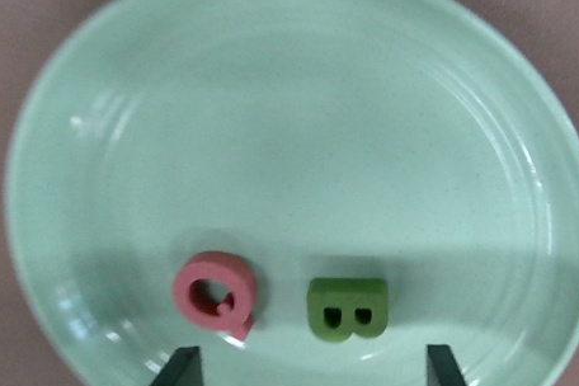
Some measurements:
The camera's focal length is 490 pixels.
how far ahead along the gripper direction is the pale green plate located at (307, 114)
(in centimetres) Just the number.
1.3

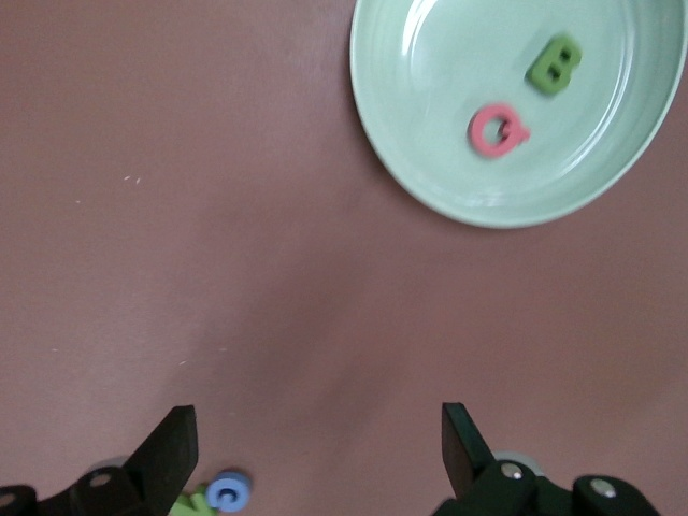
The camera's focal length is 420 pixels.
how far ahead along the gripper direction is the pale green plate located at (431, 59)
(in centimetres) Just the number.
11.1

